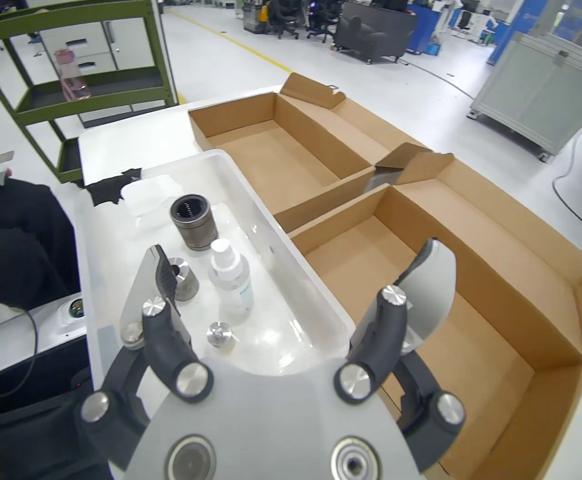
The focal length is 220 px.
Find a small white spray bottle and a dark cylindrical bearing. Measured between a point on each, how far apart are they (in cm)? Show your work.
Small white spray bottle: pixel (232, 281), depth ≈ 20.3 cm
Dark cylindrical bearing: pixel (193, 220), depth ≈ 27.2 cm
Offset in the image plane ≈ 8.9 cm
Depth offset = 27.2 − 20.3 = 6.9 cm
Total distance = √(offset in the image plane² + depth offset²) = √(8.9² + 6.9²) = 11.3 cm
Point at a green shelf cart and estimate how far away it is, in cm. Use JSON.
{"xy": [91, 86], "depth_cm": 103.8}
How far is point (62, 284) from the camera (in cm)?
53.3
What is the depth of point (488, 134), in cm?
181.3
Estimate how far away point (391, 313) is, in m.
0.077
